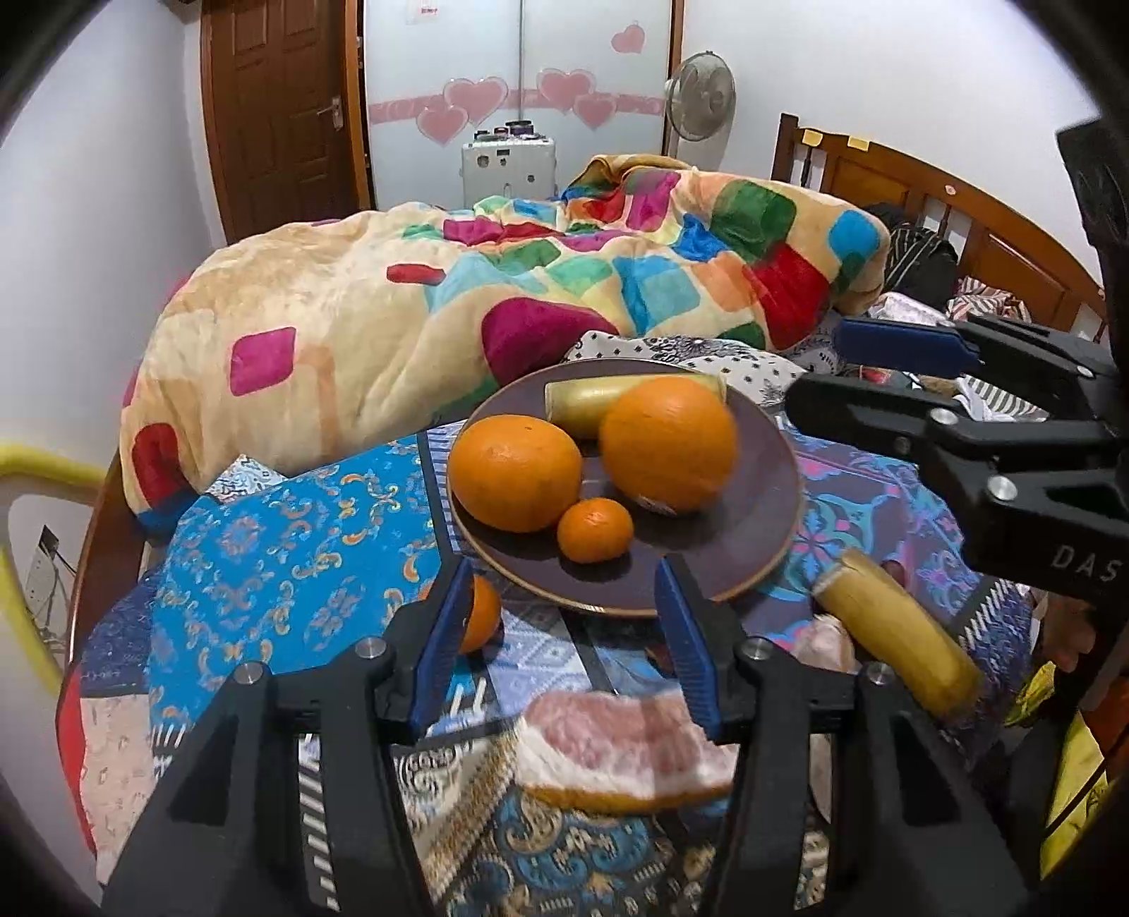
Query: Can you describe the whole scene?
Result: A bedroom has a patterned cloth spread in front, with a dark plate of orange fruit and a pale yellow cylindrical piece on it, and more food pieces lying around it. Black gripper jaws with blue pads reach in from the bottom, and another similar gripper is at the right. Behind them are a colourful blanket, a wooden headboard, a fan, a brown door and white sliding doors.
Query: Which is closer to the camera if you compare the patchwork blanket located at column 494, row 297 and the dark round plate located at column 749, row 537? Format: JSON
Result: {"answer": "dark round plate"}
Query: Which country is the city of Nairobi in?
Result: Nairobi is in Kenya.
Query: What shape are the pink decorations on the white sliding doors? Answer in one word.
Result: Heart
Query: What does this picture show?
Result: It shows two black grippers with blue pads around a plate of orange fruit on a patterned cloth in a bedroom.
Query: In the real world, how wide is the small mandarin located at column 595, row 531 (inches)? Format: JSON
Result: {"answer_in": 1.3}
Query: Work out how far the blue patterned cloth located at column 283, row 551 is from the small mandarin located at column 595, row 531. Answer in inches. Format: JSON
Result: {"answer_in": 6.9}
